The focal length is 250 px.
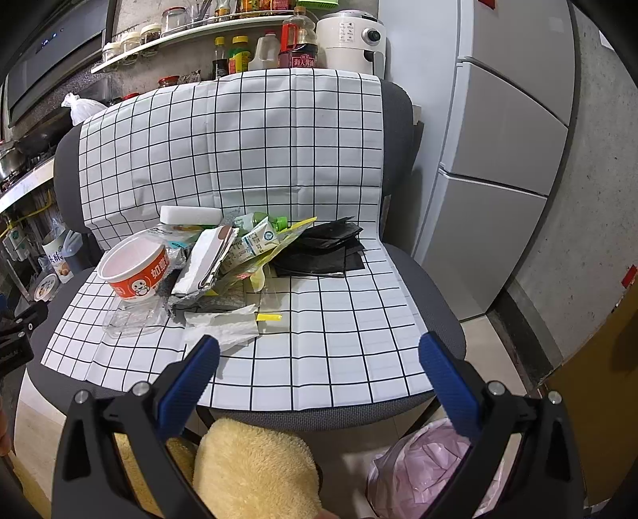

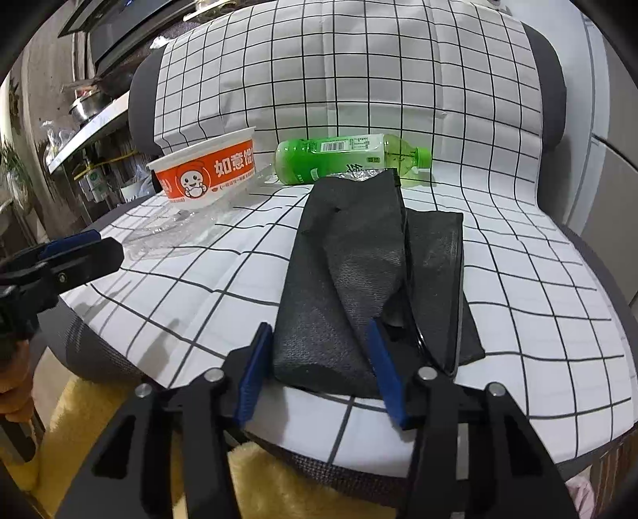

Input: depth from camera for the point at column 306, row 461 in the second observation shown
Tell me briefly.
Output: 84 mm or so.
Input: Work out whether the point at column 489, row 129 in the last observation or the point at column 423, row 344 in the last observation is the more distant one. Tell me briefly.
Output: It's the point at column 489, row 129 in the last observation.
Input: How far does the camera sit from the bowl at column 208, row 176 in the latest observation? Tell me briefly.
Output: Roughly 221 mm.
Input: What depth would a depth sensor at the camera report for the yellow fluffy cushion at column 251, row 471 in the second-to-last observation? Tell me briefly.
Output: 199 mm from the camera.
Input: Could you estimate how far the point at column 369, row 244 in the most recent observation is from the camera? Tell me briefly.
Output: I'd say 139 mm.
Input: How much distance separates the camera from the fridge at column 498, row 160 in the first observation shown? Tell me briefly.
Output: 424 mm.
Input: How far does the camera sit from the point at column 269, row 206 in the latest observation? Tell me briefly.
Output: Depth: 250 mm.
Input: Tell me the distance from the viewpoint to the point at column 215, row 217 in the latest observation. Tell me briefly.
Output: Around 243 mm.
